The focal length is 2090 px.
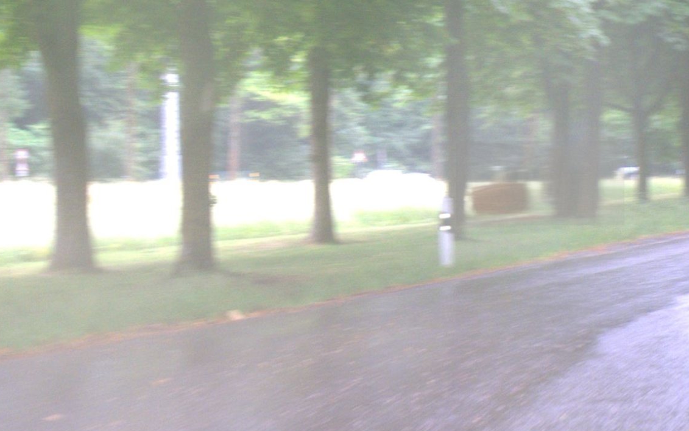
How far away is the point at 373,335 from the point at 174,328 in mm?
2064

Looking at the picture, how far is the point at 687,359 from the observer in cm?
1490

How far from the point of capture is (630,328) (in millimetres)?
16690

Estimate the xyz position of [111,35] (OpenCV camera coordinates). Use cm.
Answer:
(-425, -327, 3799)

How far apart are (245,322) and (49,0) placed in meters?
15.1

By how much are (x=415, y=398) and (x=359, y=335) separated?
159 inches

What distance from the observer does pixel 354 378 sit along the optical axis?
43.9 ft

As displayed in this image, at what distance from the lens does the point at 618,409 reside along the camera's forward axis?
12096 millimetres

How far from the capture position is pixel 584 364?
14527 millimetres

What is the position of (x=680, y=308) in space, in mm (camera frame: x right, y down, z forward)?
(3009, 821, 18773)

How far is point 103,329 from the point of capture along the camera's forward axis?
16.7 meters

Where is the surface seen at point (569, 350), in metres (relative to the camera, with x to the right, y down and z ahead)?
(1.64, 0.97, 15.22)

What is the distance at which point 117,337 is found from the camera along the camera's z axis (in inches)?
662

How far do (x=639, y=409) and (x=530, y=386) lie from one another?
3.56 ft

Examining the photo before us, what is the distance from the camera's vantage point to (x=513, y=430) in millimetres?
11320

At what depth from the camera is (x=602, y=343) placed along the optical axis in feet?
50.6
